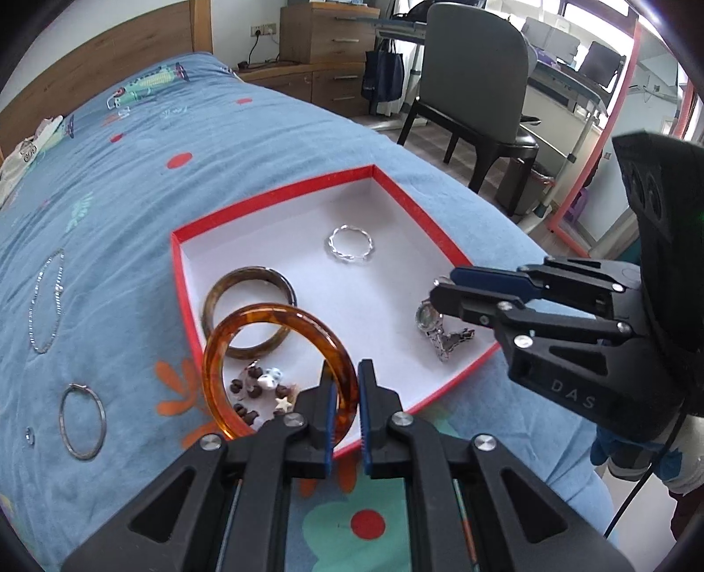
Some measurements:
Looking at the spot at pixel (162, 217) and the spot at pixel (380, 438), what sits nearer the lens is the spot at pixel (380, 438).
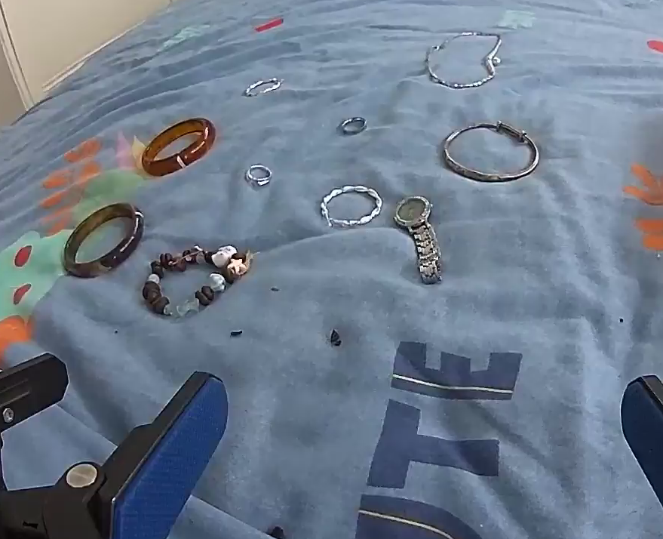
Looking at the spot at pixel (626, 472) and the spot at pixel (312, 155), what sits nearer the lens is the spot at pixel (626, 472).
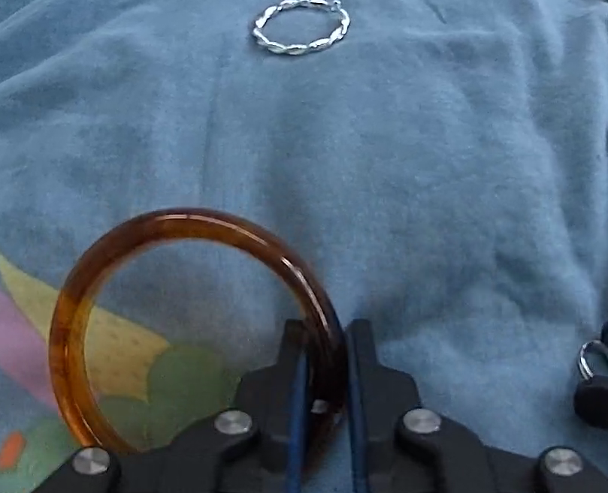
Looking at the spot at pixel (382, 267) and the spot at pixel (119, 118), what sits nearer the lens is the spot at pixel (382, 267).
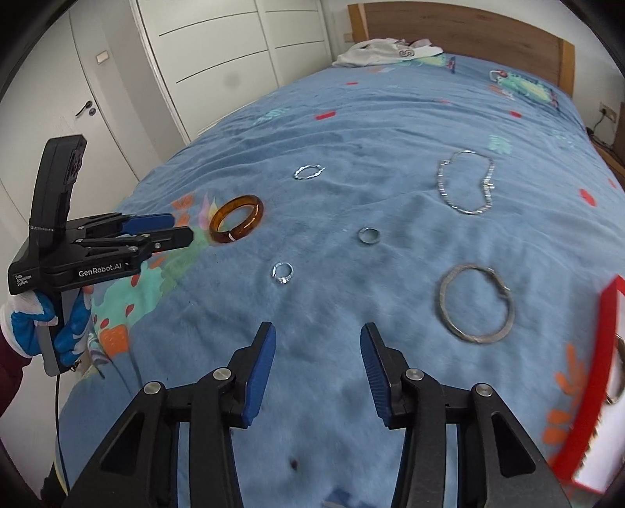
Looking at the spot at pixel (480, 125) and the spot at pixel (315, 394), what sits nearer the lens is the spot at pixel (315, 394).
